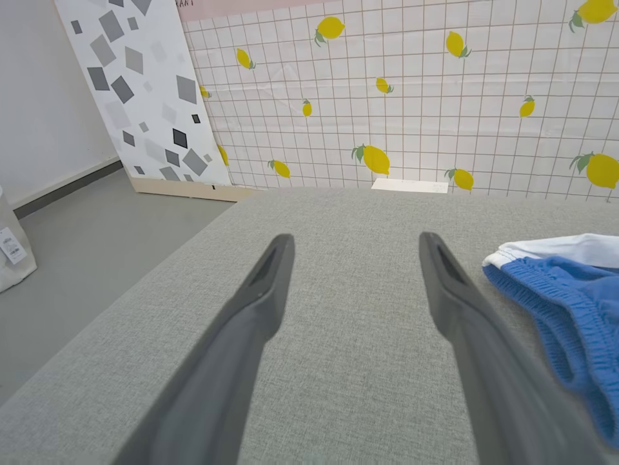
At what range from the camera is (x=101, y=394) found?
255mm

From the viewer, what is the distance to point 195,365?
0.07 metres

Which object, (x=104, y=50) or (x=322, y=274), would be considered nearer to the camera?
(x=322, y=274)

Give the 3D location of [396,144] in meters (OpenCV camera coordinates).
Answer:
(0.256, -0.259, 0.893)

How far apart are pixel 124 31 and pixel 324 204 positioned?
3.567ft

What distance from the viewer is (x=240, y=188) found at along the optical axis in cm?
125.5

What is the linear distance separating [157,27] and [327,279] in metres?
1.10

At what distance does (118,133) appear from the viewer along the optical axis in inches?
53.87

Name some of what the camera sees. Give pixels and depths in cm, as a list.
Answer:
- lemon-print panel (448, 97): 76.5 cm
- gathered waistband (577, 336): 17.6 cm

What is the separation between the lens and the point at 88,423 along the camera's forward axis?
0.785ft

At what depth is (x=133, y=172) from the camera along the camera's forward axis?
149.5 cm

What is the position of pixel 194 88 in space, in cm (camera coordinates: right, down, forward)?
(-38.6, -48.5, 107.4)

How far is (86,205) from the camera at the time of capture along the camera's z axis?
1.59 metres

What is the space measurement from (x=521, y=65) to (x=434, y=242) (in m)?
0.82

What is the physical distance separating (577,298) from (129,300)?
1.293 feet

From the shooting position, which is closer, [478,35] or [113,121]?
[478,35]

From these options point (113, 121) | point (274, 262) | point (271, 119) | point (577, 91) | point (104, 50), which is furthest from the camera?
point (113, 121)

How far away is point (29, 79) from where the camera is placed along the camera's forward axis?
4.755 ft
